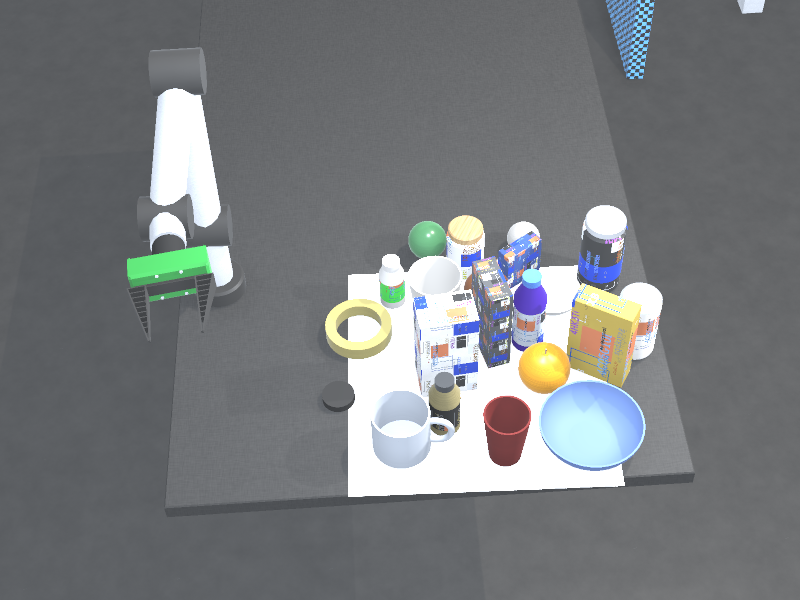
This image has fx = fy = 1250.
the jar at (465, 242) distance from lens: 2.06 metres
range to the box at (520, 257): 2.08 metres
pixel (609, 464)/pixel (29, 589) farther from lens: pixel (29, 589)
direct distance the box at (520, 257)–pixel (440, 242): 0.14 metres
